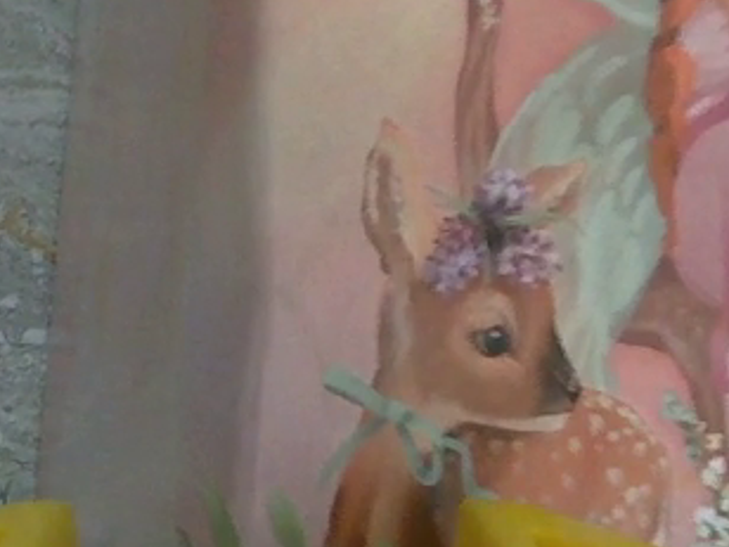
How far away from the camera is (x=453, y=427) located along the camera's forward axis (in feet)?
0.328

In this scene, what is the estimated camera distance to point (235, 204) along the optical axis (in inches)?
3.50

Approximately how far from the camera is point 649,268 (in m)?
0.117

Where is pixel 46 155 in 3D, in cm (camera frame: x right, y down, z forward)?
(-5.7, -2.1, 16.1)

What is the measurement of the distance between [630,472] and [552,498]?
0.012 meters

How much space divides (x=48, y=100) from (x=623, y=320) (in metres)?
0.106

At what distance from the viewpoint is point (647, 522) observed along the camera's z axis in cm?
11.6

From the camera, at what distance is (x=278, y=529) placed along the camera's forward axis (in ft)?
0.291

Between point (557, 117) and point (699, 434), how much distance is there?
44mm

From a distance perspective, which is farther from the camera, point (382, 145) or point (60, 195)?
point (60, 195)

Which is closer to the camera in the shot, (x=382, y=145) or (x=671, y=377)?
(x=382, y=145)

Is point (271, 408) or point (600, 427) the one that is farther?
point (600, 427)

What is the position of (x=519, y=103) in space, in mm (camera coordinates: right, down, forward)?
(17, -19, 106)

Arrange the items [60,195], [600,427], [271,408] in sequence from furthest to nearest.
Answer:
[60,195]
[600,427]
[271,408]

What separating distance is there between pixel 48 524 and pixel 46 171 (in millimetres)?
93

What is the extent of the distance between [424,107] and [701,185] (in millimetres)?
43

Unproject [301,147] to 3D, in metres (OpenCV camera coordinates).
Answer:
(-0.006, -0.012, 0.091)

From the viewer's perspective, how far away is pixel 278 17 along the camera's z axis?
90mm

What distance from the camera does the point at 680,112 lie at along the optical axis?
0.120m

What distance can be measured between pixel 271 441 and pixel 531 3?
58 mm

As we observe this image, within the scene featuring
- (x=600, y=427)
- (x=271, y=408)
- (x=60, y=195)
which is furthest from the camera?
(x=60, y=195)

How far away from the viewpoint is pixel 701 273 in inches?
4.80

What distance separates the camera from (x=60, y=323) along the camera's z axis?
0.156m
